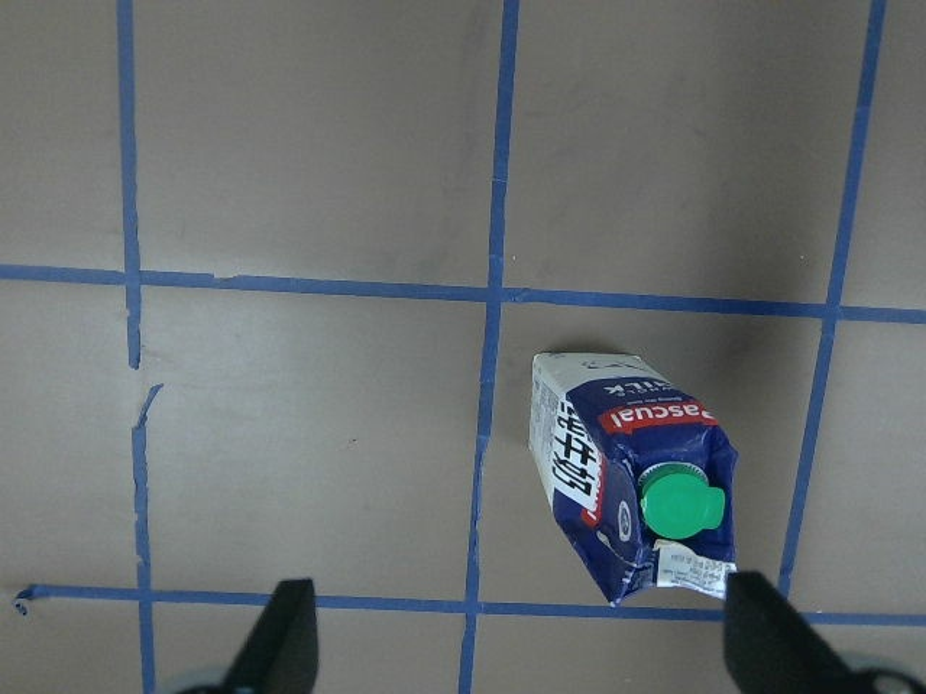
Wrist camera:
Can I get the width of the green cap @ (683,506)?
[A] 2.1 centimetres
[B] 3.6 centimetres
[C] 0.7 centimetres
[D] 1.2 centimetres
B
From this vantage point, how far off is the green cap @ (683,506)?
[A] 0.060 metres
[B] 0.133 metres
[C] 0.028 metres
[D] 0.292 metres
D
